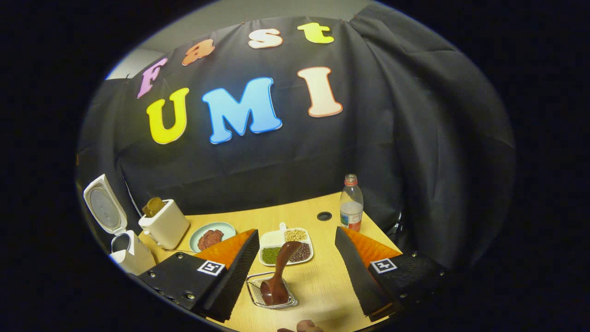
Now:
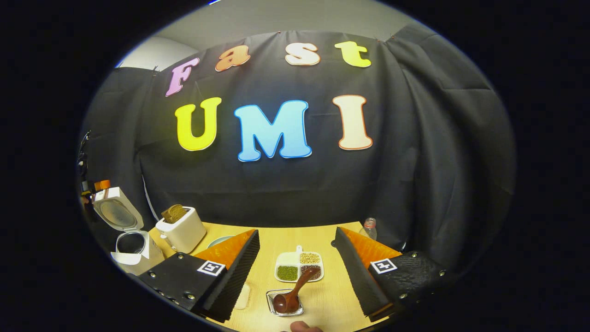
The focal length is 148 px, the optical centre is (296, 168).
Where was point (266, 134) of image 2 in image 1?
[234, 113]
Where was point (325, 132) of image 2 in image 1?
[293, 103]
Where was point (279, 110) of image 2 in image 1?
[245, 89]
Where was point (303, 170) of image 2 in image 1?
[276, 143]
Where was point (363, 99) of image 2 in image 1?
[328, 70]
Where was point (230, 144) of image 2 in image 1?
[201, 129]
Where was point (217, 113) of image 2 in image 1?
[186, 102]
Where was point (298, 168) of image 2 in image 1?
[271, 142]
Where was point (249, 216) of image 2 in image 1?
[229, 199]
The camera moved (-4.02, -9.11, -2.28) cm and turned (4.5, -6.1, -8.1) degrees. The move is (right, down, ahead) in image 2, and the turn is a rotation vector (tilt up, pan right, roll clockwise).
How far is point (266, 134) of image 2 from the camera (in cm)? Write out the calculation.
Same point in image 1: (234, 113)
Lens distortion: too large to triangulate
Depth by eye ~ 67.0 cm
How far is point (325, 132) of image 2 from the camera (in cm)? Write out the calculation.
Same point in image 1: (293, 103)
Lens distortion: too large to triangulate
Depth by eye ~ 65.9 cm
